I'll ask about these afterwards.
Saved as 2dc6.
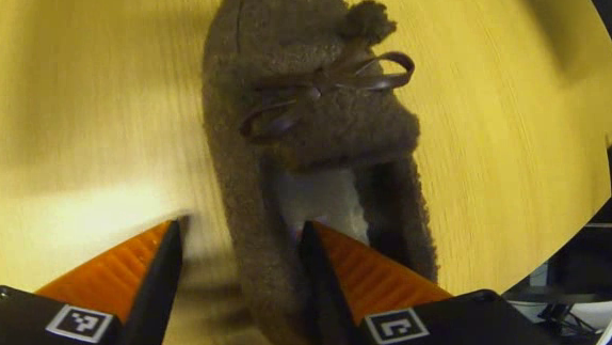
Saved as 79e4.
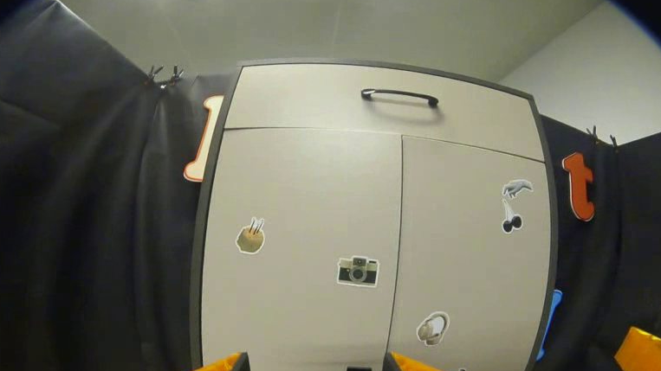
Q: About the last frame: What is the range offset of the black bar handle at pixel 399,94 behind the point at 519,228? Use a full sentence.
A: The distance from the camera to the black bar handle at pixel 399,94 exceeds that to the point at 519,228 by 2.6 inches.
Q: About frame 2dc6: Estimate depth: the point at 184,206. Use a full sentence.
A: The scene depth at the point at 184,206 is 6.7 inches.
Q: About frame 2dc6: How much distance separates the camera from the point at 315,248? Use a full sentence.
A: The point at 315,248 lies at roughly 5.5 inches from the camera.
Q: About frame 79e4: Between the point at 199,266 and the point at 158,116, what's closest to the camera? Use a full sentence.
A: The point at 199,266 and the point at 158,116 differ in depth, and the closer of them is the point at 199,266.
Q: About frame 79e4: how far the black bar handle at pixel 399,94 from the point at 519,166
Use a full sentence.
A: The direct distance between the black bar handle at pixel 399,94 and the point at 519,166 works out to 8.2 inches.
